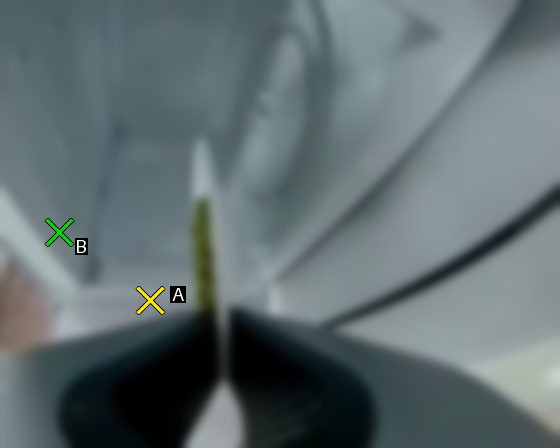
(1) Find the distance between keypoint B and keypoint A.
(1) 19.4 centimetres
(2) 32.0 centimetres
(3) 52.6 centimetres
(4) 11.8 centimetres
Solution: (4) 11.8 centimetres
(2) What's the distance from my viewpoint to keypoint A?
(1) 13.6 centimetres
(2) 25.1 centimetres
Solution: (2) 25.1 centimetres
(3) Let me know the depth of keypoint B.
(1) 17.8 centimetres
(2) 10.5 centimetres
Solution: (1) 17.8 centimetres
